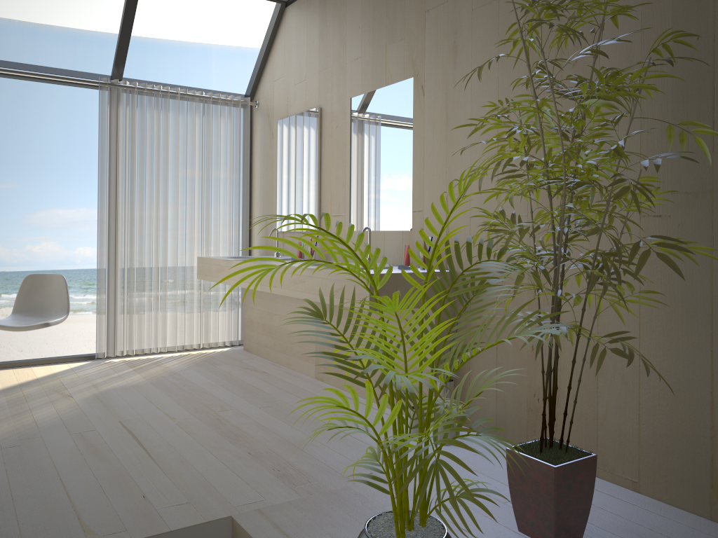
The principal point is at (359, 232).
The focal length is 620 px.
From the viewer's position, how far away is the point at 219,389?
3.81m

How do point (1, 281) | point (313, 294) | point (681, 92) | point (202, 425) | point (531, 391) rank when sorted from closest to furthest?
point (681, 92)
point (531, 391)
point (202, 425)
point (313, 294)
point (1, 281)

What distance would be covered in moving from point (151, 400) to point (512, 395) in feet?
6.64

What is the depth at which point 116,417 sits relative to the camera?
10.5 feet

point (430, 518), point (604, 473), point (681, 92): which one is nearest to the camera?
point (430, 518)

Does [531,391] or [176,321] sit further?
[176,321]

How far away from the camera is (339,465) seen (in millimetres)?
2565

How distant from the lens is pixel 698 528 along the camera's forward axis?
6.68 feet

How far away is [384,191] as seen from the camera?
3.71 meters

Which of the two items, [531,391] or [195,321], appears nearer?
[531,391]

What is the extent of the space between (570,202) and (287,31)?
133 inches

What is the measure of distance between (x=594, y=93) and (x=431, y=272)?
27.6 inches

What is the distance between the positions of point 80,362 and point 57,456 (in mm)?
2066

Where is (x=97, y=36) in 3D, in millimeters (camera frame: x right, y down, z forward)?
(-5920, -4424, 14068)

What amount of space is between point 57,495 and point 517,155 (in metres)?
2.00

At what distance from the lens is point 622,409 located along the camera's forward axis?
2.38 metres

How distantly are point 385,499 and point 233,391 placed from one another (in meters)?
1.75

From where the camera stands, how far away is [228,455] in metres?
2.67

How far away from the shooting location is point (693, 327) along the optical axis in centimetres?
216

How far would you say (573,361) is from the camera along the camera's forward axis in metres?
1.98

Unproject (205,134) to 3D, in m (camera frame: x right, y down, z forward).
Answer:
(-1.25, -0.80, 5.06)

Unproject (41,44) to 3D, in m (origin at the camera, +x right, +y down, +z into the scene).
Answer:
(-6.96, -4.11, 13.59)

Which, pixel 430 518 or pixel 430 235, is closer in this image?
pixel 430 518
